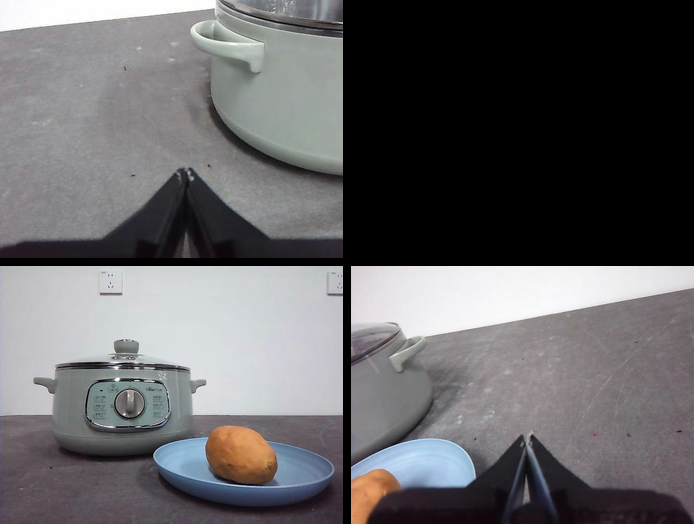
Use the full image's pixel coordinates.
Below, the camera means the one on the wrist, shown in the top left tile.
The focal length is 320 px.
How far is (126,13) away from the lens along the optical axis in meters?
0.738

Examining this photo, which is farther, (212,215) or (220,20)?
(220,20)

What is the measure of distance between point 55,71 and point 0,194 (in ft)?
0.854

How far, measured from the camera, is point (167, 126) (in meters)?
0.362

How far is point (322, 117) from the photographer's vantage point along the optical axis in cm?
22.9

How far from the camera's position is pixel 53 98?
0.435 metres

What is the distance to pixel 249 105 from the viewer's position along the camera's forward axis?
0.882 feet

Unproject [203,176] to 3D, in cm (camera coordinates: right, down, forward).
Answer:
(2.9, 4.4, 29.3)

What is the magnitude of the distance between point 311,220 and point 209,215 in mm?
186

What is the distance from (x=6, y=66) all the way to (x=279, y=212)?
49.3 centimetres

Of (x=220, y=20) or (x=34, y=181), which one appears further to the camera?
(x=34, y=181)

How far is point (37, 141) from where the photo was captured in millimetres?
357

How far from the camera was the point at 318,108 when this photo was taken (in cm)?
22.8

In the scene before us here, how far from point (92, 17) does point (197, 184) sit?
0.699m

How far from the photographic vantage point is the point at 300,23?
0.209 metres

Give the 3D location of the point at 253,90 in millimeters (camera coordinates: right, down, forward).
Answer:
(68, -32, 257)

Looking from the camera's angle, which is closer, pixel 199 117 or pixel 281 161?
pixel 281 161
